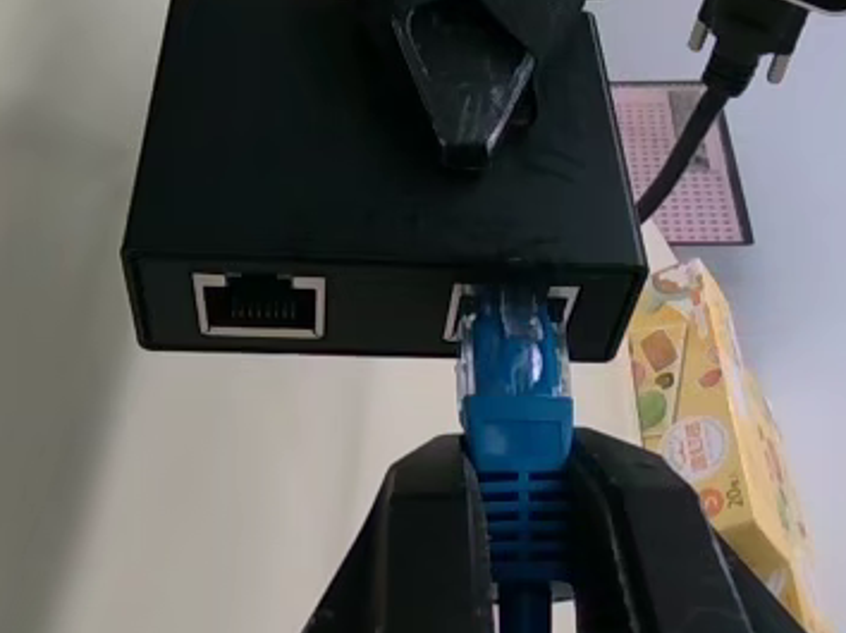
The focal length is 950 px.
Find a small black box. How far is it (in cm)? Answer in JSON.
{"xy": [302, 223], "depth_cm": 10.1}
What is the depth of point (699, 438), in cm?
63.0
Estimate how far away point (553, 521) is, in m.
0.087
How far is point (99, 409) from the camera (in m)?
0.204
